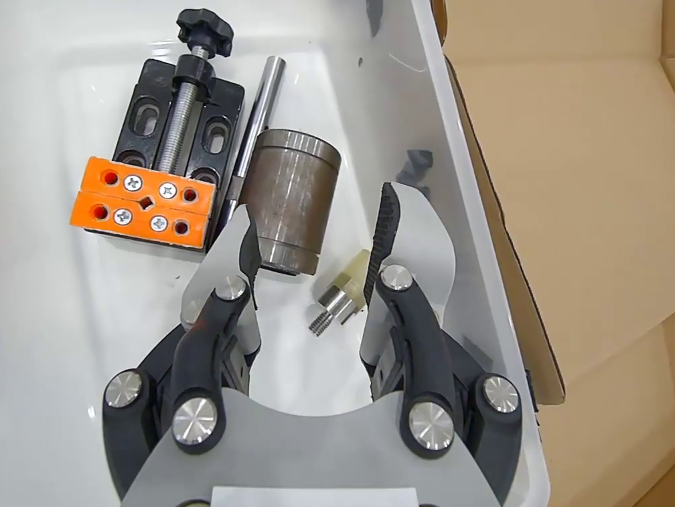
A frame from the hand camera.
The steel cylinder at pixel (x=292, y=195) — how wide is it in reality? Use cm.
4.8
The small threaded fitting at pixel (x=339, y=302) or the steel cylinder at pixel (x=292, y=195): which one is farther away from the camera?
small threaded fitting
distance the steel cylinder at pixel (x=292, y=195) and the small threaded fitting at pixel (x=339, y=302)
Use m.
0.072
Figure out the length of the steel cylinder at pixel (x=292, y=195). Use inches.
2.8
